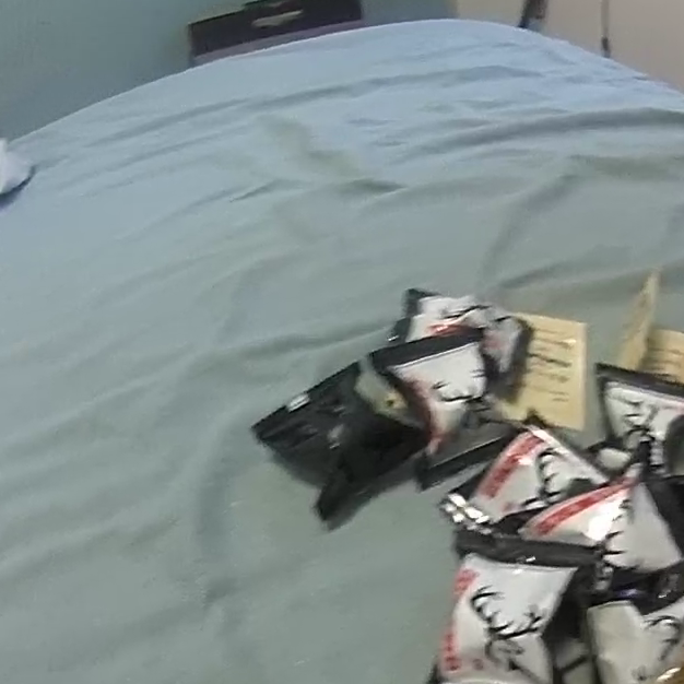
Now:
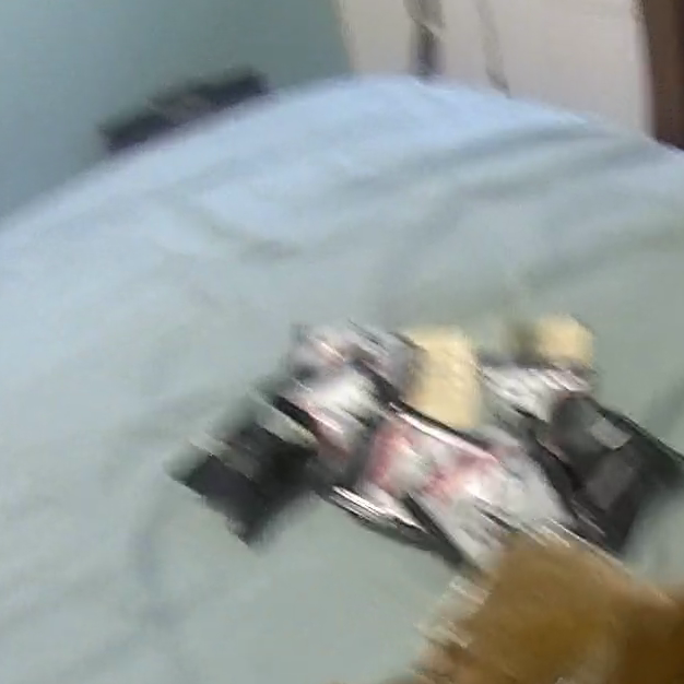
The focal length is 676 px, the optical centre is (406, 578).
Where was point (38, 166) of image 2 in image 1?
[119, 59]
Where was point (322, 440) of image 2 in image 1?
[425, 422]
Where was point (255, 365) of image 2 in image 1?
[355, 321]
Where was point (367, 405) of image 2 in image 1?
[474, 387]
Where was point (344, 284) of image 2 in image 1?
[454, 244]
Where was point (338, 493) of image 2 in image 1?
[440, 490]
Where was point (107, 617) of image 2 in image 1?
[161, 580]
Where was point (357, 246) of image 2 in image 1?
[469, 203]
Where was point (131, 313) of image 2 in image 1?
[213, 232]
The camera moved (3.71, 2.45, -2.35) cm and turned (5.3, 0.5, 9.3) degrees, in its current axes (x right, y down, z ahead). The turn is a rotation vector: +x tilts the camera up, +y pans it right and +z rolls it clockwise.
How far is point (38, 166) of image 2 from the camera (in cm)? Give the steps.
In image 1: (119, 59)
Lens distortion: too large to triangulate
Depth by eye ≈ 125.0 cm
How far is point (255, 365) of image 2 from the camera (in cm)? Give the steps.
In image 1: (355, 321)
Lens distortion: too large to triangulate
Depth by eye ≈ 38.7 cm
